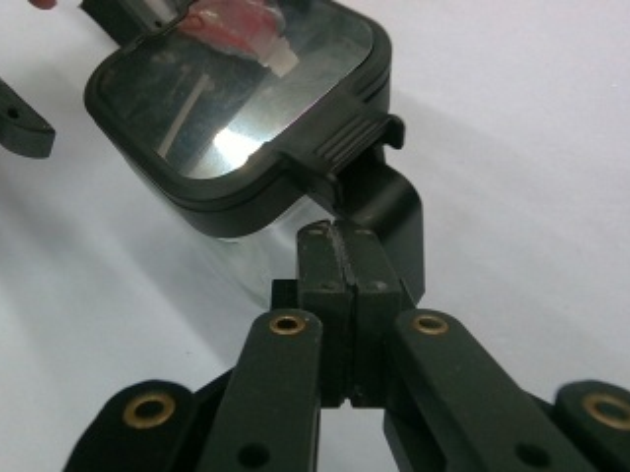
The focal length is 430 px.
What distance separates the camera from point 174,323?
175 millimetres

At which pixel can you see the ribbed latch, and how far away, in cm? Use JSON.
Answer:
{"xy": [355, 138], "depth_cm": 10.3}

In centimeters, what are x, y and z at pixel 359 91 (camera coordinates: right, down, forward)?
(1.1, -3.7, 11.0)

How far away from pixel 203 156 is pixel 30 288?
0.482ft

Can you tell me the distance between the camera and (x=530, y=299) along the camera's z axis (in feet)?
0.507

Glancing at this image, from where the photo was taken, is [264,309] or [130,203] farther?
[130,203]

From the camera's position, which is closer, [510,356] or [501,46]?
[510,356]

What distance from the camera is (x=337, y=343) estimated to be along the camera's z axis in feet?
0.257

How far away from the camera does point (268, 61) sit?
12.2cm

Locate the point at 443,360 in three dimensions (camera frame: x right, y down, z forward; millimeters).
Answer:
(19, 18, 63)

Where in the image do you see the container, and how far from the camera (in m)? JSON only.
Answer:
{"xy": [239, 109], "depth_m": 0.115}

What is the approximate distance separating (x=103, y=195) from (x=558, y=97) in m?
0.226

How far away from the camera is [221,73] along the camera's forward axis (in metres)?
0.124

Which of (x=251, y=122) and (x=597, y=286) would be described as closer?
(x=251, y=122)

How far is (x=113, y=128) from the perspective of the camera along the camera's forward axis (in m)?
0.120

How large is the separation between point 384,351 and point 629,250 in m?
0.128

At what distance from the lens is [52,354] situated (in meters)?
0.178

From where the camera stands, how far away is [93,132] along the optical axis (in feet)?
0.805

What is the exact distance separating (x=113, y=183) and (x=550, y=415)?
0.724ft
